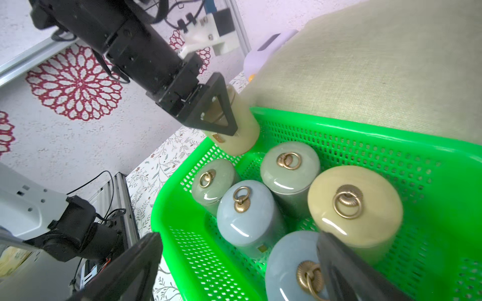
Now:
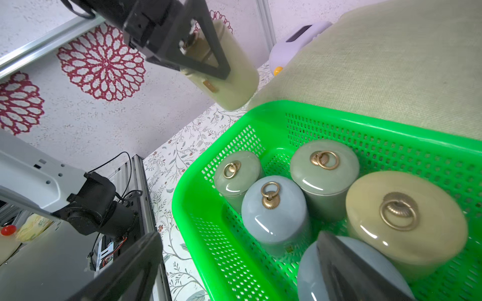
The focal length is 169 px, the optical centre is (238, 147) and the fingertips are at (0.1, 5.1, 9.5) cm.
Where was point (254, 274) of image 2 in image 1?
[235, 277]
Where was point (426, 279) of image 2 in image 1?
[385, 259]
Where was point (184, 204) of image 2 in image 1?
[163, 217]
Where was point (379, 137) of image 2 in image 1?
[336, 135]
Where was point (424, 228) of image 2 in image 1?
[368, 214]
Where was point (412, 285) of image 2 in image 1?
[375, 267]
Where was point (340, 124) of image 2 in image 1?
[303, 126]
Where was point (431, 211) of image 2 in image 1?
[375, 198]
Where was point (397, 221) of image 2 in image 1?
[347, 210]
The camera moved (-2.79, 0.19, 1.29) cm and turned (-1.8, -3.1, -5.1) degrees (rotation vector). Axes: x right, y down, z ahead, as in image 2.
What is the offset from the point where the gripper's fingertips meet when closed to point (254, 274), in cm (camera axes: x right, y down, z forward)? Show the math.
In image 1: (235, 277)
Lens distortion: small
With the camera's turn undone = (235, 277) rotated by (1.8, 3.1, 5.1) degrees = (233, 268)
Shift in x = 233 − 254 = -21 px
Pixels from centre = 233 − 238 = -5 px
Depth = (focal length × move right − pixels from centre × move ahead) / shift = (169 × (-2.79) − (-5) × 1.29) / (-21) = (-471.51 − (-6.45)) / (-21) = -465.06 / (-21) = 22.1 cm
Right of the camera ≈ 2.1 cm
Down from the camera ≈ 15.5 cm
From the fingertips = (right, down, depth) − fingertips = (2.1, 15.5, 22.1) − (0.1, 5.1, 9.5) = (2.0, 10.4, 12.6) cm
Would closing now pinch that exact spot? no
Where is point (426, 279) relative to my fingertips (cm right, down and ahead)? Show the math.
In image 1: (385, 259)
Lens distortion: small
With the camera's turn undone = (385, 259) rotated by (1.8, 3.1, 5.1) degrees = (387, 270)
Shift in x = 387 − 426 = -39 px
Pixels from centre = 387 − 238 = 149 px
Depth = (focal length × move right − pixels from centre × move ahead) / shift = (169 × (-2.79) − 149 × 1.29) / (-39) = (-471.51 − 192.21) / (-39) = -663.72 / (-39) = 17.0 cm
Right of the camera ≈ 19.0 cm
Down from the camera ≈ 12.4 cm
From the fingertips = (right, down, depth) − fingertips = (19.0, 12.4, 17.0) − (0.1, 5.1, 9.5) = (18.9, 7.3, 7.5) cm
Would closing now pinch that exact spot? no
